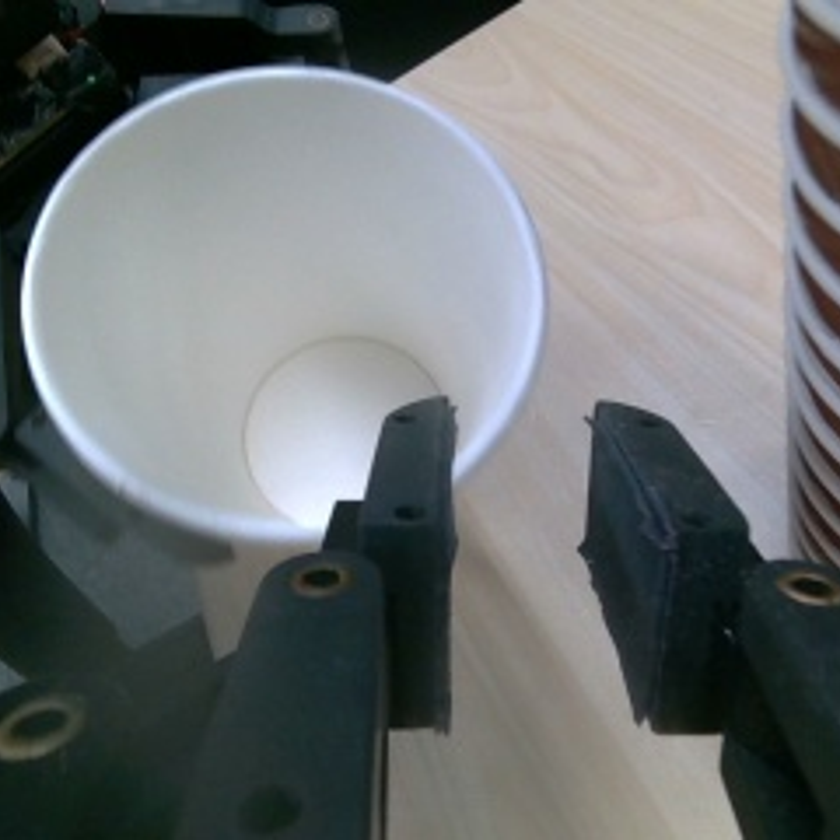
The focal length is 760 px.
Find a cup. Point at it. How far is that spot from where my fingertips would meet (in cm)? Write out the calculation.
Where the fingertips would meet: pixel (513, 463), depth ≈ 11.2 cm
Cup: pixel (281, 278), depth ≈ 18.1 cm
Ahead = object depth - fingertip depth = 18.1 - 11.2 = 6.9 cm
Right of the fingertips ≈ -5.0 cm
Down from the fingertips ≈ -4.0 cm
Total distance = √(ahead² + right² + down²) = √(6.9² + (-5.0)² + (-4.0)²) = 9.4 cm
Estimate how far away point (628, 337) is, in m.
0.291
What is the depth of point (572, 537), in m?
0.252
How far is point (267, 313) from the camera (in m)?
0.187
